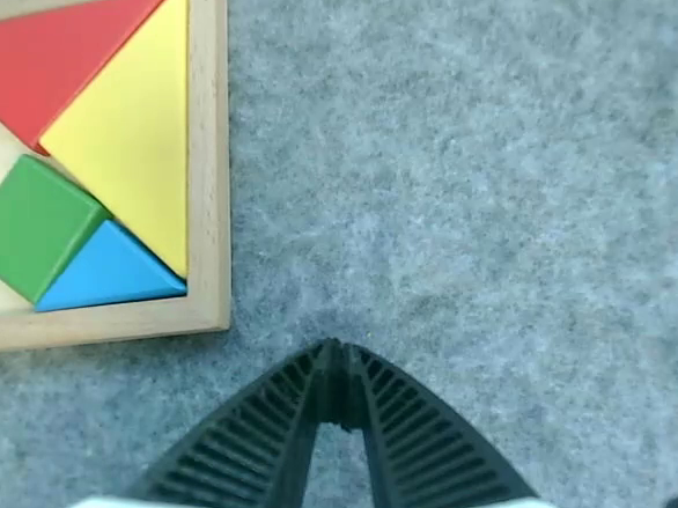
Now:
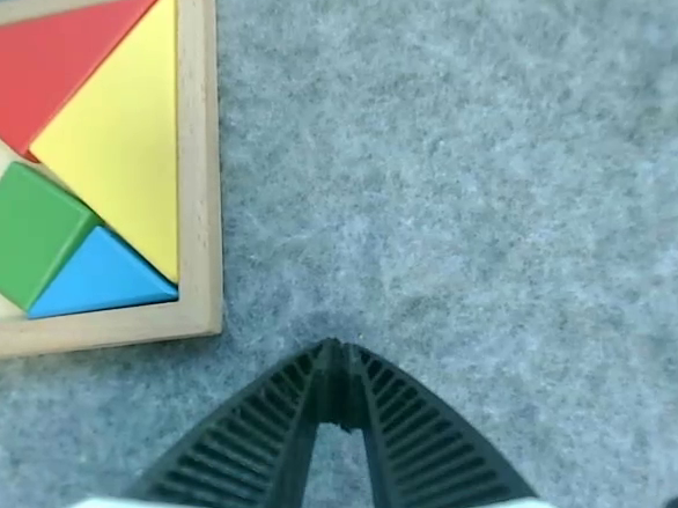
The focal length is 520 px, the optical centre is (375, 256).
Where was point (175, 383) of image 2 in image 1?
[182, 378]
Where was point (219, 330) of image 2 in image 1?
[227, 326]
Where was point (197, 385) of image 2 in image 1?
[204, 381]
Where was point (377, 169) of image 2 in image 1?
[387, 167]
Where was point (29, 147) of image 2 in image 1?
[39, 140]
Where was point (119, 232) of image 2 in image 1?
[128, 226]
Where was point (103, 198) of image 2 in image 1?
[112, 192]
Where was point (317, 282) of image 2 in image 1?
[325, 280]
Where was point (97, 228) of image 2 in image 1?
[106, 222]
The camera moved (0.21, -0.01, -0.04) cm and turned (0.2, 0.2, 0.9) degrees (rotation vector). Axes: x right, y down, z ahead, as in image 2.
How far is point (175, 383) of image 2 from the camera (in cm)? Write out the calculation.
Same point in image 1: (182, 378)
Lens distortion: small
With the camera's turn undone = (182, 378) rotated by (-0.2, -0.2, -0.9) degrees = (182, 383)
Parallax in x = 182 - 175 = 7 px, too small to triangulate
Depth ~ 15.0 cm
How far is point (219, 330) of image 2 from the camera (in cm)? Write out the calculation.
Same point in image 1: (227, 326)
Lens distortion: small
With the camera's turn undone = (227, 326) rotated by (-0.2, -0.2, -0.9) degrees = (226, 330)
Parallax in x = 226 - 219 = 7 px, too small to triangulate
Depth ~ 14.6 cm
